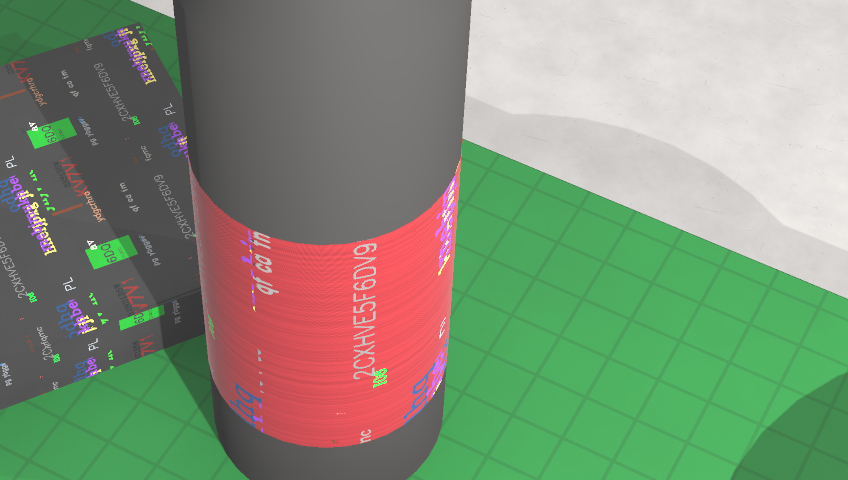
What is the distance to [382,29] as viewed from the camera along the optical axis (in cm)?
52.6

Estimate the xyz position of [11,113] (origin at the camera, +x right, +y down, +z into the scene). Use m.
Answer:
(-0.169, -0.052, 0.786)

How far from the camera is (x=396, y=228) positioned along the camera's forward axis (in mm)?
591

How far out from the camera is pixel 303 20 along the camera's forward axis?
1.709 ft

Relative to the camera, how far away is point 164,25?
0.86 meters

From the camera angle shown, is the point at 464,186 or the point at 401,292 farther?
the point at 464,186

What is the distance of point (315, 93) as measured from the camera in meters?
0.53

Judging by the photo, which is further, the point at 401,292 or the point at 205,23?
the point at 401,292

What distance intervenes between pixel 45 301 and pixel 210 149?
178 millimetres

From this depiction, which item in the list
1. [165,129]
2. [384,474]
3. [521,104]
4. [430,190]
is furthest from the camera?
[521,104]

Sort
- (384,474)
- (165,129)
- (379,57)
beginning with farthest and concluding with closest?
1. (165,129)
2. (384,474)
3. (379,57)

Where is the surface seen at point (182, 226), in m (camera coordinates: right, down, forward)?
(-0.095, -0.005, 0.751)

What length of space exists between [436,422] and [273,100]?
0.21m

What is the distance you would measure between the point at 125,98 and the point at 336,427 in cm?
20.0

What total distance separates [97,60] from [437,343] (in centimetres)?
22.7

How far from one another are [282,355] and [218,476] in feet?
0.32

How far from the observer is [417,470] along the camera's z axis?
2.358ft

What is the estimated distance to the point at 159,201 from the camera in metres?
0.76

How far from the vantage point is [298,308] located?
61.3cm

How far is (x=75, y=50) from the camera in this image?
0.81 m

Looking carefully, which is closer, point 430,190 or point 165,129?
point 430,190

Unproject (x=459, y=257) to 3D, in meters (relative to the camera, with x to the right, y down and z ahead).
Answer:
(0.015, 0.007, 0.783)

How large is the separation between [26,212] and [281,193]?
21.6cm
